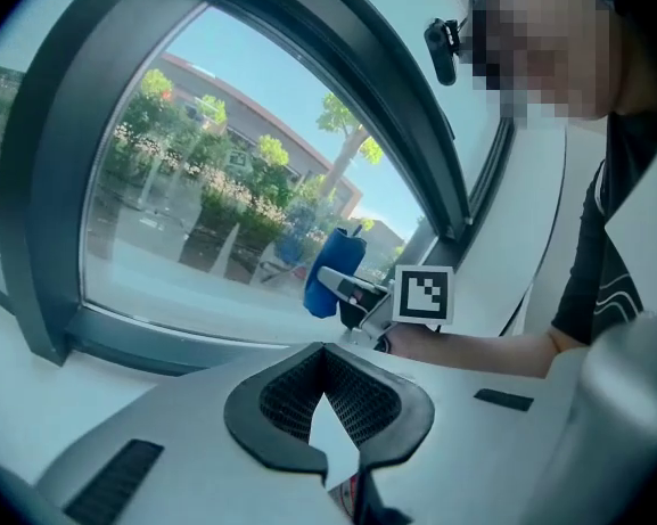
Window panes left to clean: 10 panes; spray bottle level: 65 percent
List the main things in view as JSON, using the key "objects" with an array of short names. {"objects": ["window", "dark window frame", "person", "blue item", "black and white square marker", "black gripper jaws", "trees", "building"]}
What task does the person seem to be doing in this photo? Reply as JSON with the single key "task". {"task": "wiping a window with something blue held in a gripper"}
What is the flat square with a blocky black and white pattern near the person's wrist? A fiducial marker
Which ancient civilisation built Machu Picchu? The Inca
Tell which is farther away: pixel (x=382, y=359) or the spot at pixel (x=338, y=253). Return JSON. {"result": "spot at pixel (x=338, y=253)"}
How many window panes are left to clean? There are 10 panes left to clean.
